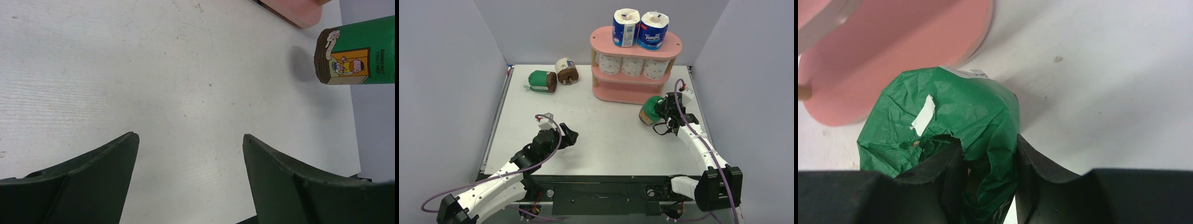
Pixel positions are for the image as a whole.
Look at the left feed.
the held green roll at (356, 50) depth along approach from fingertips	22.2 cm
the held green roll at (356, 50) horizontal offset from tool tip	27.6 cm right
